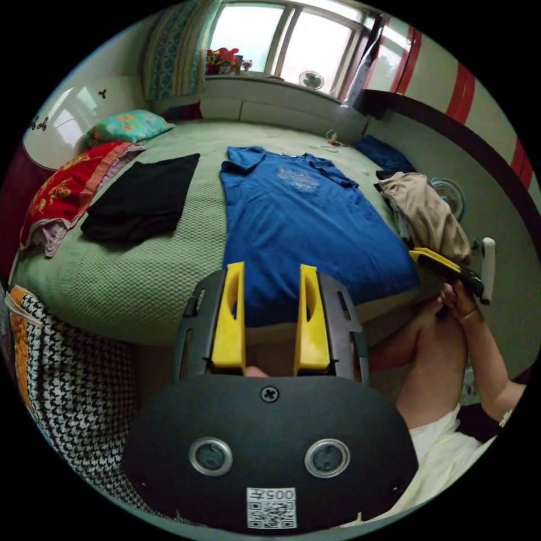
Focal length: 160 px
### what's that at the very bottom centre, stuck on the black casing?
a QR code label

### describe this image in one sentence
A fisheye view over a black and yellow gripper shows a bed with clothes laid out on it, a window behind, and a person sitting at the right.

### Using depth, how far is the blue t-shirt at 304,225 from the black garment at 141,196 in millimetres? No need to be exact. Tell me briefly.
About 539 millimetres, straight-line.

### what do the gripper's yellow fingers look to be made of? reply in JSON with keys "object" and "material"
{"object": "yellow gripper fingers", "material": "plastic"}

